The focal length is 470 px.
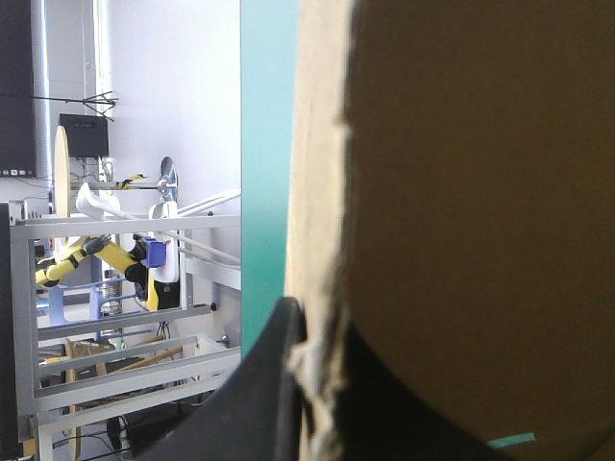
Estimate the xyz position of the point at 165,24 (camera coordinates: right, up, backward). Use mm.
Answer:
(-1190, 1577, -4129)

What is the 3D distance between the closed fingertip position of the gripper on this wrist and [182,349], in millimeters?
3653

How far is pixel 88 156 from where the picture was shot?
16.960 ft

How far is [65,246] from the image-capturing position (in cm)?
396.5

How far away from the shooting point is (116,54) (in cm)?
522.7

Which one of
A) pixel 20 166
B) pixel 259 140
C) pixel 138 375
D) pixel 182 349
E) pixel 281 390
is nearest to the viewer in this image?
pixel 281 390

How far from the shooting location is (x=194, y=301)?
12.157ft

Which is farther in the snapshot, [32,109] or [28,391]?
[32,109]

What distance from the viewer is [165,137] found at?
424.6 centimetres

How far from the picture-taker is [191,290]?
3.660 meters

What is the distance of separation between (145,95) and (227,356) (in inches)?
124.67

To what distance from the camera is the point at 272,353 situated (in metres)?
0.088

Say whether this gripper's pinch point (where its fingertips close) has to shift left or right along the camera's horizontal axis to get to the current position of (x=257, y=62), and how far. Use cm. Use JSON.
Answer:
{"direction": "left", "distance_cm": 5.7}

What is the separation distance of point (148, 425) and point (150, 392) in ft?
1.082

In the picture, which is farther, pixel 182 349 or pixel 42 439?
pixel 182 349

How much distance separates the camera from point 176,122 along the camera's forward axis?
4003 millimetres

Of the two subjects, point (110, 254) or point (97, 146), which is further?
point (97, 146)

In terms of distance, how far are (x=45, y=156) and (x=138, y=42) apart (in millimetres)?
1563

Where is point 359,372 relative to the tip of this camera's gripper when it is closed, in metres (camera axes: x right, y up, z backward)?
(0.008, 0.003, 0.039)

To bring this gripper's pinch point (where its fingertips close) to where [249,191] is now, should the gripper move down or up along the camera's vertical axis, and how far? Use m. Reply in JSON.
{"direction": "up", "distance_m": 0.051}

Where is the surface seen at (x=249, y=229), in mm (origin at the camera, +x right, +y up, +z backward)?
(-69, -28, -600)

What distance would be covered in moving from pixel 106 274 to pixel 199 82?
2275 millimetres

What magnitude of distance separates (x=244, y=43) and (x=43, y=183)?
17.145 feet

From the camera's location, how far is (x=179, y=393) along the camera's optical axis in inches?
93.73

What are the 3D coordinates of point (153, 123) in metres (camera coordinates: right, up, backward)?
(-1.425, 0.793, -4.519)

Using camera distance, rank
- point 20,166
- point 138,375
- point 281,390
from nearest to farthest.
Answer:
point 281,390
point 138,375
point 20,166

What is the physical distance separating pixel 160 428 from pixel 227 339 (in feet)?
2.492
